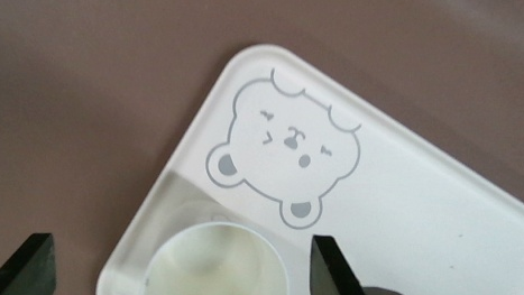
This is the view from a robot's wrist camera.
For a straight-on approach to the tray near [292, 151], shift the end effector 7 cm to the right and 1 cm up.
The move that takes the tool tip to the white plastic cup near [214, 283], in its own frame, is 1 cm to the right, 8 cm down and 13 cm forward.
Counting only the direction the gripper points, the tray near [292, 151] is ahead of the jaw tips by 15 cm.
